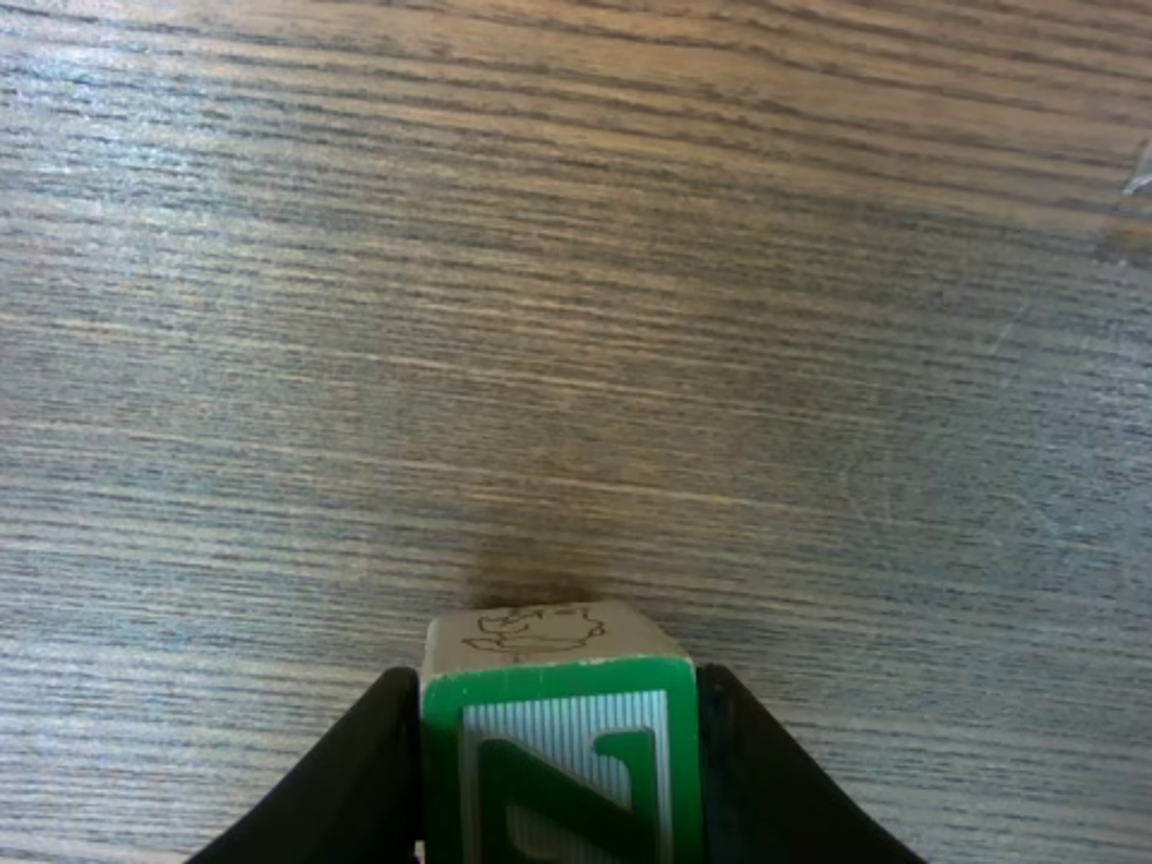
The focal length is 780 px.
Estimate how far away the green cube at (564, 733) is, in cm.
8.0
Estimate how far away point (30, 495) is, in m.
0.114
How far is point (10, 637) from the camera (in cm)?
11.8
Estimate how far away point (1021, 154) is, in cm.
10.8
